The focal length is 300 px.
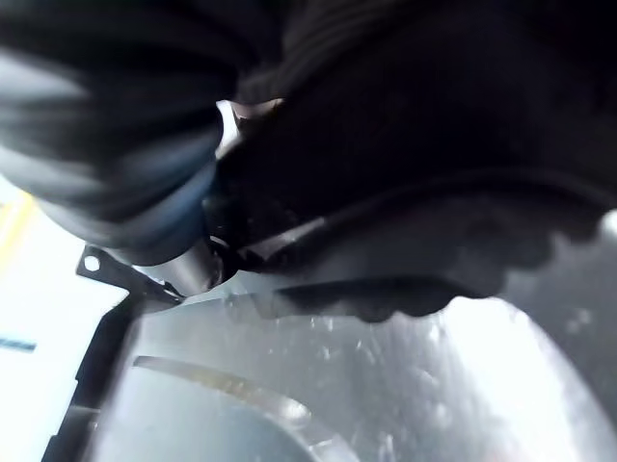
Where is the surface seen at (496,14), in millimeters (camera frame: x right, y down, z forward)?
(67, -76, 99)

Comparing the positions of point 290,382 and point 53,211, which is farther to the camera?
point 290,382

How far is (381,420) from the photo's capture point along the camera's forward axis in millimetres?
101

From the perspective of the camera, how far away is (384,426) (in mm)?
99

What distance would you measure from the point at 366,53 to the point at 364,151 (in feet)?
0.117

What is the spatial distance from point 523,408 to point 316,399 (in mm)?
69

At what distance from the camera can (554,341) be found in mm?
78

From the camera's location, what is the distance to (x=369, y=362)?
0.359 feet

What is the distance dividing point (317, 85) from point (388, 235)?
65mm

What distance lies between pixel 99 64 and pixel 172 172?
32 millimetres

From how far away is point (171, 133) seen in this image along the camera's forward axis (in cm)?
6.7

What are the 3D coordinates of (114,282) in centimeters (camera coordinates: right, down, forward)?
(-9.4, 1.9, 15.9)

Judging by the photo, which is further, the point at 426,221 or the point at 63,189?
the point at 426,221

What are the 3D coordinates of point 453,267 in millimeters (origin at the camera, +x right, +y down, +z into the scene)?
(52, 7, 100)

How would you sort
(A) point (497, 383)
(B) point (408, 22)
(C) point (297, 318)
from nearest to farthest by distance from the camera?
1. (A) point (497, 383)
2. (B) point (408, 22)
3. (C) point (297, 318)

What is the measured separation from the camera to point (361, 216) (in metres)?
0.125

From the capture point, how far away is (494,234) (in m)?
0.095

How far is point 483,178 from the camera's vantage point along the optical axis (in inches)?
4.05

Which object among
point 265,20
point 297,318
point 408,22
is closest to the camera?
point 265,20

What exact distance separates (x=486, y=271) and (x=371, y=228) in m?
0.042

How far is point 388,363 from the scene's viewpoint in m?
0.104
